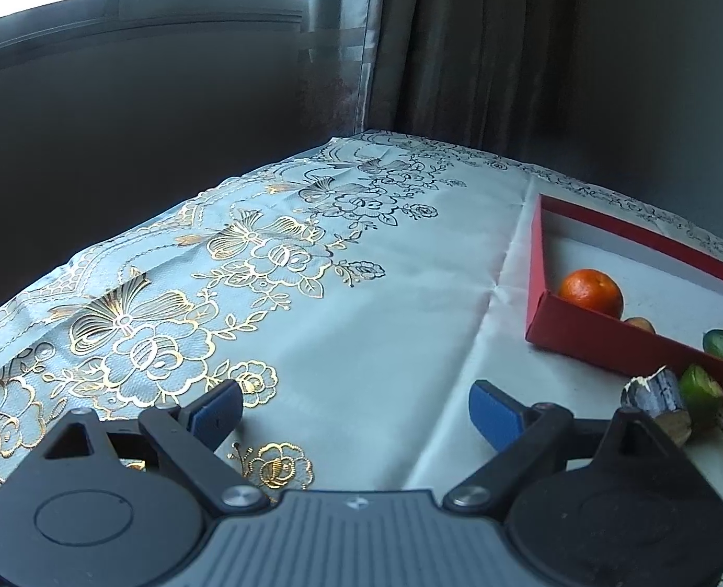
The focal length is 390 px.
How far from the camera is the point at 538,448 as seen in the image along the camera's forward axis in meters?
0.075

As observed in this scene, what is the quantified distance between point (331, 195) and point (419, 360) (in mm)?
221

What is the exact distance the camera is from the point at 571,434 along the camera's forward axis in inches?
3.32

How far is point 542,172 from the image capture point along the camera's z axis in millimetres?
545

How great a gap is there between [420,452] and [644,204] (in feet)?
1.953

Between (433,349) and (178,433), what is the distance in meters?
0.145

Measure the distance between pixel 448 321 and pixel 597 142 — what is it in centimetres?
120.6

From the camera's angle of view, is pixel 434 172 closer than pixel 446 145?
Yes

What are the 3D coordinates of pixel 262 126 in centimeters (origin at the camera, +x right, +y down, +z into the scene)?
(-20.1, -34.1, 72.9)

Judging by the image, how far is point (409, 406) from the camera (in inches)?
6.68

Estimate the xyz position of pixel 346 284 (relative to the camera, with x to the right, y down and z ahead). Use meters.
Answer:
(-0.010, -0.005, 0.245)

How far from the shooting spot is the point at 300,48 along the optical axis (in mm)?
653

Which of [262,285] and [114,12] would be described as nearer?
[262,285]

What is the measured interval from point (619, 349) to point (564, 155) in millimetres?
1221

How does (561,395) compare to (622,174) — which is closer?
(561,395)

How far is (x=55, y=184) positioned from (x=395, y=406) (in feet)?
2.328

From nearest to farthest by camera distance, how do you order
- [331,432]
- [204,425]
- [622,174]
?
[204,425] < [331,432] < [622,174]

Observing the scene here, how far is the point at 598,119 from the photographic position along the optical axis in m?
1.007

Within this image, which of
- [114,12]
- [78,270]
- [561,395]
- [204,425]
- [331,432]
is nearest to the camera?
[204,425]

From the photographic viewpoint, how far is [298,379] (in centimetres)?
17.6

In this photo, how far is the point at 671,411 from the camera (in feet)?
0.429

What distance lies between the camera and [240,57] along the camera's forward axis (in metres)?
0.630

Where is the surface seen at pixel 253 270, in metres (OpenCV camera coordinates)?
(-0.070, -0.015, 0.247)
